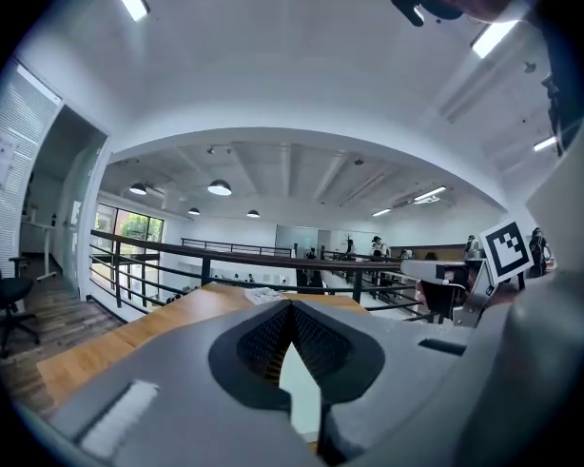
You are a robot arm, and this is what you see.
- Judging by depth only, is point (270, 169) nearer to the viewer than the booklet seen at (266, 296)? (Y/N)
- N.
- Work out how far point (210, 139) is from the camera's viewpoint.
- 4.1 ft.
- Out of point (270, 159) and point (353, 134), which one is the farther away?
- Point (270, 159).
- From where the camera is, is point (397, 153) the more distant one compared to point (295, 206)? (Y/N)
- N.
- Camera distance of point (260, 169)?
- 15.7 ft.
